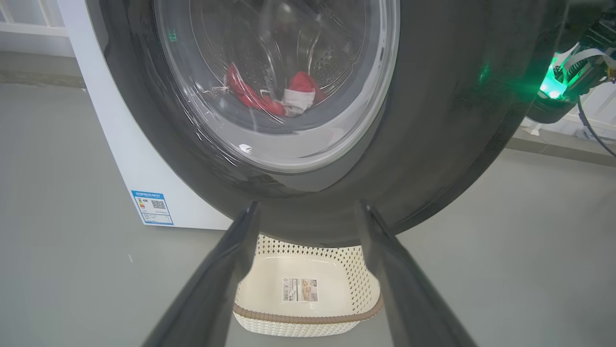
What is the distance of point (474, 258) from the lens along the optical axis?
0.667m

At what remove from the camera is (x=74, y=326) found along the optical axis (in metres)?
0.415

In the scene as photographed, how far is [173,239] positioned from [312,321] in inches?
16.65

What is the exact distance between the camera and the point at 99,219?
59.6cm

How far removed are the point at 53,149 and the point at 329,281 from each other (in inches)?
38.52

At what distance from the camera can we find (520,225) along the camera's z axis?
2.628 feet

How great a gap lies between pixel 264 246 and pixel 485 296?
57.2cm

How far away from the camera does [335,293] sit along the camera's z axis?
0.527m

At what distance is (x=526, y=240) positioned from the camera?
0.748 meters

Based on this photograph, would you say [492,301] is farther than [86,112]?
No

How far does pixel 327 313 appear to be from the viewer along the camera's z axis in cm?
49.0

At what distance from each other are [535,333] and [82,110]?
1633 mm

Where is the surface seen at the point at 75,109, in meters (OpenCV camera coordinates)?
(-0.941, -0.247, 0.912)

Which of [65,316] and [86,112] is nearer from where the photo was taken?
[65,316]

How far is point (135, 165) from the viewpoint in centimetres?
45.9

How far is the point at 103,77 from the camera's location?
0.350 meters

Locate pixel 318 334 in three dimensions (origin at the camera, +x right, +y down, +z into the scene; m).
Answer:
(0.021, 0.298, 0.422)

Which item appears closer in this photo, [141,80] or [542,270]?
[141,80]

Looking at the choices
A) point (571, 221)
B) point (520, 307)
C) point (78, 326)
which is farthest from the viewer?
point (571, 221)

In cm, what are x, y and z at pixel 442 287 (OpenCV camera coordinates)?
(33.7, 29.5, 57.8)

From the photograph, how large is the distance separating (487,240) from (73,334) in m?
1.059

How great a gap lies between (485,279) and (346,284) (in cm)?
39.8

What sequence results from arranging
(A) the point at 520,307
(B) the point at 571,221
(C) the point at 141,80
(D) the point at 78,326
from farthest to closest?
1. (B) the point at 571,221
2. (A) the point at 520,307
3. (D) the point at 78,326
4. (C) the point at 141,80
